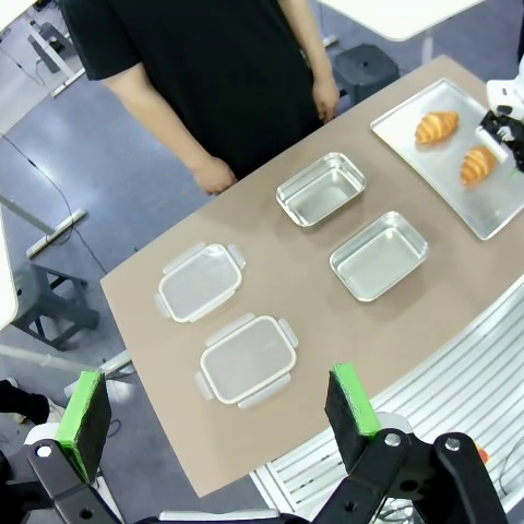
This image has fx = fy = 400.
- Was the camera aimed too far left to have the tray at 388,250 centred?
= yes
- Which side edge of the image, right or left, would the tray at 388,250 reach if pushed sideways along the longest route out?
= left
